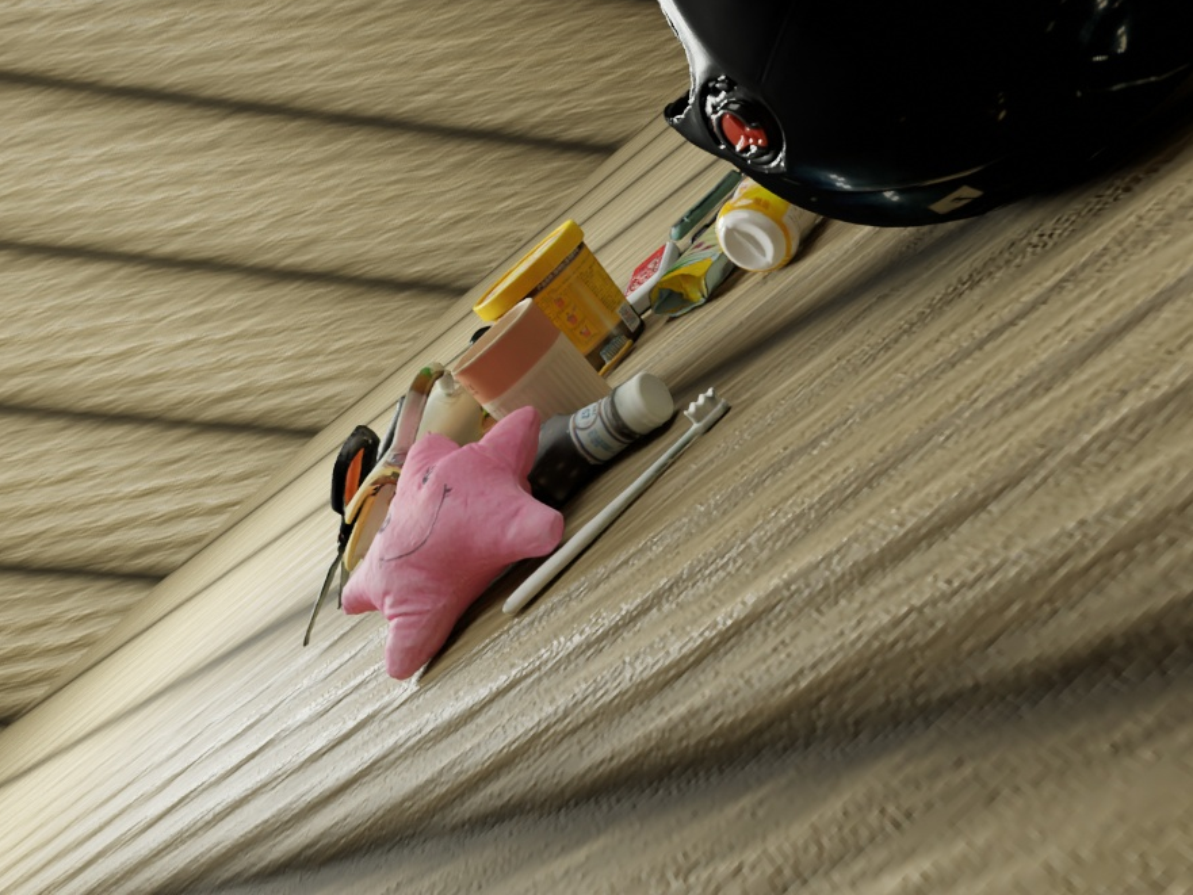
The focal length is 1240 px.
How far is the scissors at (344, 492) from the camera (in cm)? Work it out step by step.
Edges: (407, 395), (304, 646)
Physical size parallel to the image plane ~ 22.8 cm
Apparent size = sqrt((407 - 304)**2 + (646 - 395)**2) = 271 px
Depth = focal length * physical size / apparent size = 1240 * 22.8 / 271 = 104.3 cm
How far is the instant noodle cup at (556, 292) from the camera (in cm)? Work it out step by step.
Edges: (519, 261), (616, 367)
Physical size parallel to the image plane ~ 12.8 cm
Apparent size = sqrt((616 - 519)**2 + (367 - 261)**2) = 144 px
Depth = focal length * physical size / apparent size = 1240 * 12.8 / 144 = 110.2 cm
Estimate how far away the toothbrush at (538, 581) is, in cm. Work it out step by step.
Edges: (503, 612), (719, 397)
Physical size parallel to the image plane ~ 17.8 cm
Apparent size = sqrt((719 - 503)**2 + (612 - 397)**2) = 305 px
Depth = focal length * physical size / apparent size = 1240 * 17.8 / 305 = 72.4 cm
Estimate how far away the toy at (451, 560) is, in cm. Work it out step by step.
Edges: (341, 606), (541, 427)
Physical size parallel to the image plane ~ 17.7 cm
Apparent size = sqrt((541 - 341)**2 + (606 - 427)**2) = 268 px
Depth = focal length * physical size / apparent size = 1240 * 17.7 / 268 = 81.9 cm
